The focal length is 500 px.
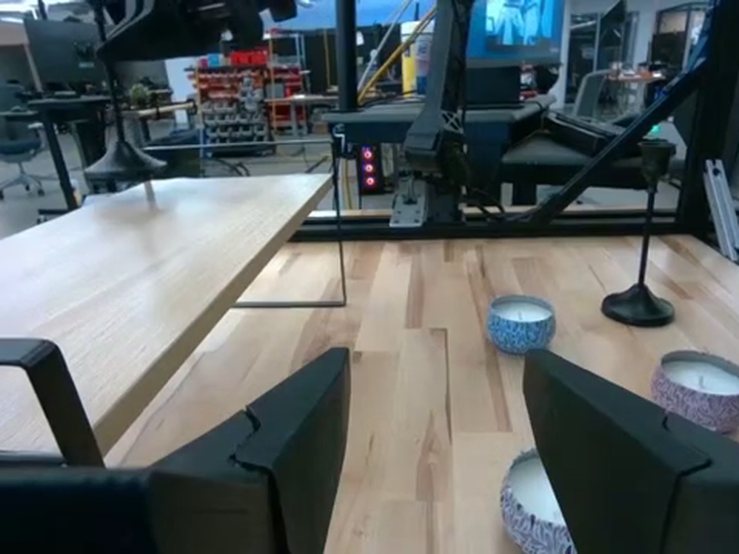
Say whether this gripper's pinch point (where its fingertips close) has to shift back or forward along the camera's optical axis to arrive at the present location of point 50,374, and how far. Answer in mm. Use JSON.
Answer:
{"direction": "forward", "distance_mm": 47}

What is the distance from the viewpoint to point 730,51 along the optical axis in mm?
671

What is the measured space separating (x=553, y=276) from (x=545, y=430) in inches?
24.13

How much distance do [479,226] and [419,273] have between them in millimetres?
190

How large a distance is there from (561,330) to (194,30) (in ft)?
1.49

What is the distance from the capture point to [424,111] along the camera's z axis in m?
0.72

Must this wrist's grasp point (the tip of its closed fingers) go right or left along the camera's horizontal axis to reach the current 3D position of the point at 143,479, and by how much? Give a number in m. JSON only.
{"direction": "left", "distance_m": 0.031}

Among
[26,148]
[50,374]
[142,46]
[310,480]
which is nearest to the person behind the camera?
[310,480]

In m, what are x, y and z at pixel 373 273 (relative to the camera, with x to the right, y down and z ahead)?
(0.006, -0.005, 0.709)

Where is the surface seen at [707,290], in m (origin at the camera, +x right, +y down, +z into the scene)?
(0.425, 0.016, 0.601)

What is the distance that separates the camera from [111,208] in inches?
17.35

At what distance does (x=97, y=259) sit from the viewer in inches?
12.59

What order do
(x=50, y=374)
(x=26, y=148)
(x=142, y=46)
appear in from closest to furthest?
1. (x=50, y=374)
2. (x=142, y=46)
3. (x=26, y=148)

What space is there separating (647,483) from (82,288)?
0.952ft

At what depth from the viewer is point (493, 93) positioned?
126.5 centimetres

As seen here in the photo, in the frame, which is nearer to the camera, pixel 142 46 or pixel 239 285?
pixel 239 285

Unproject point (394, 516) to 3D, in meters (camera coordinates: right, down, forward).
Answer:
(0.016, 0.152, 0.314)

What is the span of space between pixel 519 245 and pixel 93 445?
27.83 inches

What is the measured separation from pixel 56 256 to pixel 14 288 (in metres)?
0.05

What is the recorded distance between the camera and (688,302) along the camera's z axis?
573mm

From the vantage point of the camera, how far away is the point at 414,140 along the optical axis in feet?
2.37

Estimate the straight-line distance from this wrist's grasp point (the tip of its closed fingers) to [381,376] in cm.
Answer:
36.6

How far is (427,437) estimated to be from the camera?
38.7cm

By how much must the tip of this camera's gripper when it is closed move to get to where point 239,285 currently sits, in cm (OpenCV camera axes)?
(-8.9, -1.5, 18.0)

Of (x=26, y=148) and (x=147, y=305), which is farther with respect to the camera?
(x=26, y=148)

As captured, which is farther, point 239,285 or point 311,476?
point 239,285

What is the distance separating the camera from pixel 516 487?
27.9 centimetres
